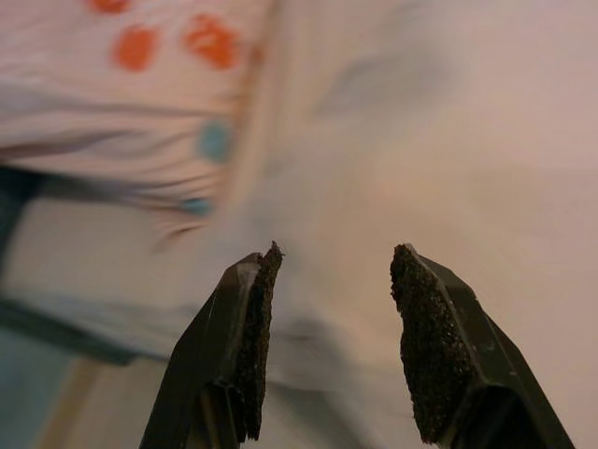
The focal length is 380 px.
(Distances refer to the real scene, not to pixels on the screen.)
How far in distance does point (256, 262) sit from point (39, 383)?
3.070 feet

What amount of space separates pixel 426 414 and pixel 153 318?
377 millimetres

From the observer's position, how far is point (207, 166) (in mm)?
430

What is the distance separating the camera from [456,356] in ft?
0.239

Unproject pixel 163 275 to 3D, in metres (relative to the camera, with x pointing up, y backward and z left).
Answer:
(-0.061, -0.417, 0.148)

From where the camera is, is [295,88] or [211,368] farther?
[295,88]

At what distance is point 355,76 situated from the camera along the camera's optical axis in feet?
1.027

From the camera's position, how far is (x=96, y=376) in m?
0.859

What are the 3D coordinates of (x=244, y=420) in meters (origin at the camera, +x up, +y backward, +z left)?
(-0.040, -0.075, 0.011)

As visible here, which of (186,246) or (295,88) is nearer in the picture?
(186,246)

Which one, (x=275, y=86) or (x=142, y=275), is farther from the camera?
(x=275, y=86)

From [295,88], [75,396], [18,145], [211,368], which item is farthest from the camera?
[75,396]

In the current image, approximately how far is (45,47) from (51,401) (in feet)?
2.474

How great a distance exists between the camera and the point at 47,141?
0.390 m

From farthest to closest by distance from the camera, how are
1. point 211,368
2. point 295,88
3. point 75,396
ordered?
point 75,396 → point 295,88 → point 211,368

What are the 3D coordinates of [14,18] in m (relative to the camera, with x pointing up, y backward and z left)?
(0.210, -0.393, 0.295)

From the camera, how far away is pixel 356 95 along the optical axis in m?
0.299

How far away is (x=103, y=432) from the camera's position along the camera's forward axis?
826 millimetres

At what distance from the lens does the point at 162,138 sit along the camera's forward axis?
409 mm

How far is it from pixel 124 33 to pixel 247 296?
43.4 centimetres

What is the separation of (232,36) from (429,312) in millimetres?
480

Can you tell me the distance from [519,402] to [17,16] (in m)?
0.527

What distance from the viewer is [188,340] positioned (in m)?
0.075
